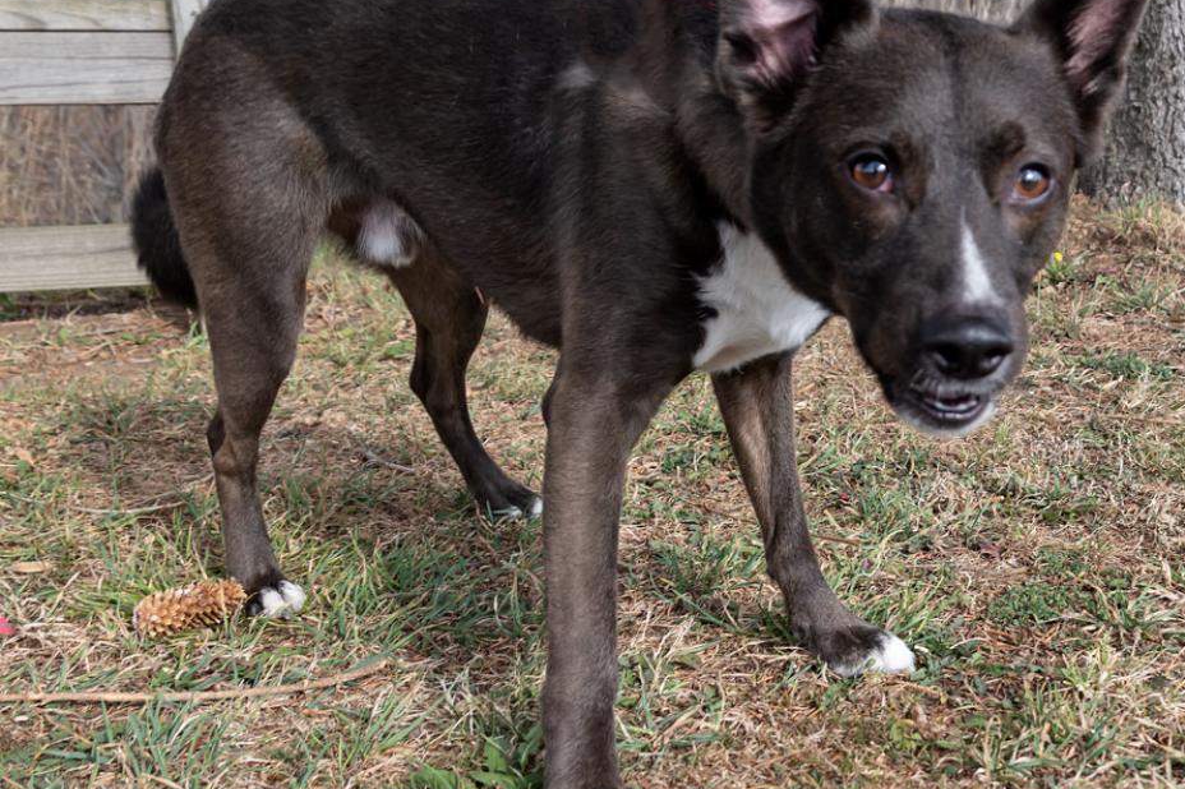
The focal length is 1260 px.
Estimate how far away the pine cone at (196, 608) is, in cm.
95.9
